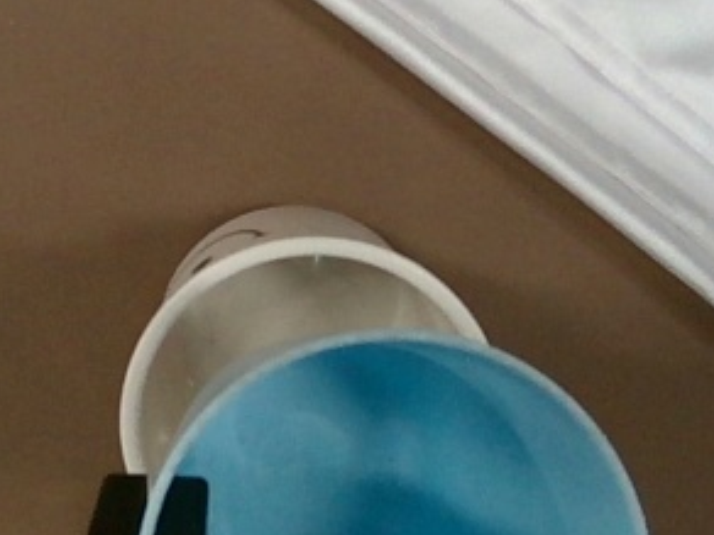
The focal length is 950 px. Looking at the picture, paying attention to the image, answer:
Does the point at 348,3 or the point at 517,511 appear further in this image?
the point at 348,3

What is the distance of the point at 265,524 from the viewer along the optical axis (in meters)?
0.20

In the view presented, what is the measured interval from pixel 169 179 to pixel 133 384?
104 mm

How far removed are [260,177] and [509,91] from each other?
0.08m

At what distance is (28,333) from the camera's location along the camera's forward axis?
0.31m

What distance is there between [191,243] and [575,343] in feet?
0.43

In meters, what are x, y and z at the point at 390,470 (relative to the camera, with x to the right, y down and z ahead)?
(0.006, 0.042, 0.203)

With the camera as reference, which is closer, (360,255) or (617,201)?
(360,255)

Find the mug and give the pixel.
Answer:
(240, 340)

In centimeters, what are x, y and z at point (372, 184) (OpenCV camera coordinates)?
(0.5, -2.7, 31.1)

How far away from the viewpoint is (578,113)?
0.31 meters

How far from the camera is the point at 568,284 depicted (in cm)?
32.7

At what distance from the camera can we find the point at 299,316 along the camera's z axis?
23.6cm

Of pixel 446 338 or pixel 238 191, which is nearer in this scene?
pixel 446 338

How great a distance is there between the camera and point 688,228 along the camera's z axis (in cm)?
32.4

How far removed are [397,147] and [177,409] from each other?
129mm

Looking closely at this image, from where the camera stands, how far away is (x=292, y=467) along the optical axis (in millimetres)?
205

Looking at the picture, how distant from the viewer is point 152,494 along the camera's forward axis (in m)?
0.14
